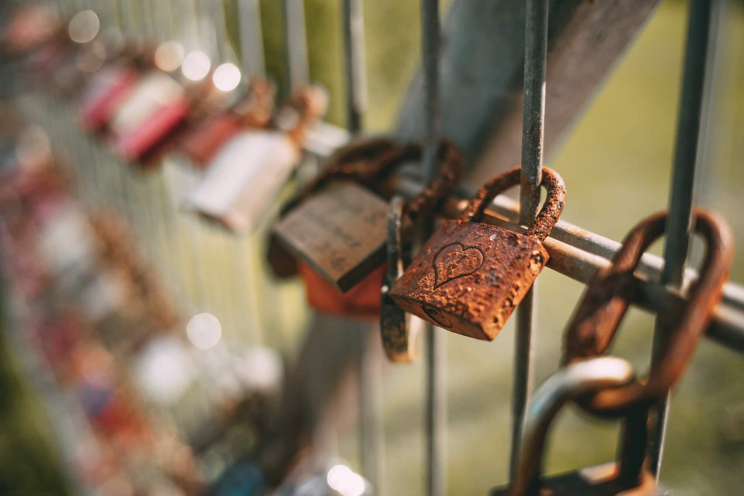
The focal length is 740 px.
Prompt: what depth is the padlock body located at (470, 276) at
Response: around 18.7 cm

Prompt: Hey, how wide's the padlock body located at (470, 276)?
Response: around 4.0 cm

